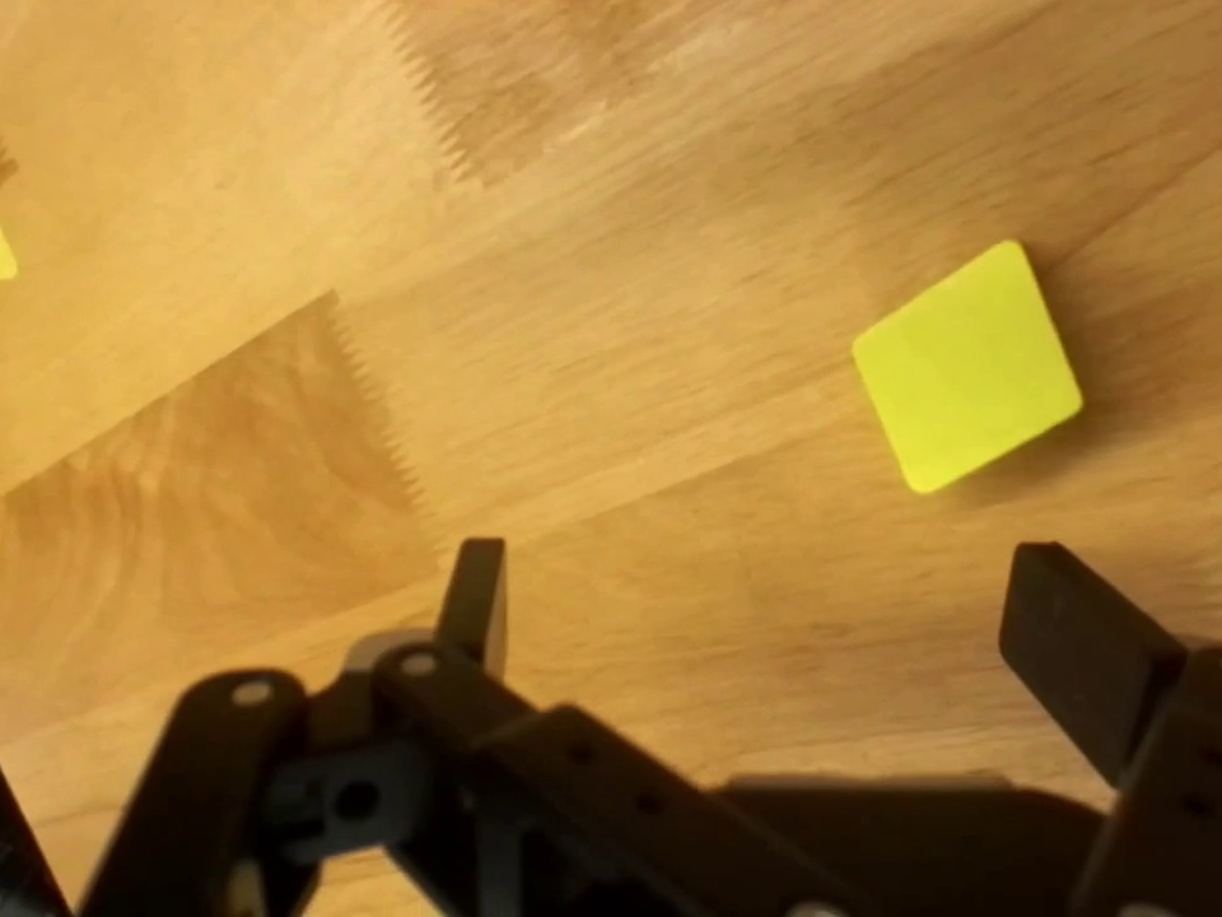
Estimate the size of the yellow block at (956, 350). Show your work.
Actual size ≈ 2.8 cm
Edge pixels: (924, 292), (1010, 450)
Apparent size = √((1010 − 924)² + (450 − 292)²) = 180 px
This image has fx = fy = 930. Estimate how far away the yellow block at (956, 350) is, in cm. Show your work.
Depth = focal length × actual size ÷ apparent size = 930 × 2.8 ÷ 180 = 14.5 cm
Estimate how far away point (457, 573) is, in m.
0.140
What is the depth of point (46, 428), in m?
0.295
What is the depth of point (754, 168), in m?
0.186
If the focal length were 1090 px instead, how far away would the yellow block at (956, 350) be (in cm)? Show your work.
Depth = focal length × actual size ÷ apparent size = 1090 × 2.8 ÷ 180 = 17.0 cm
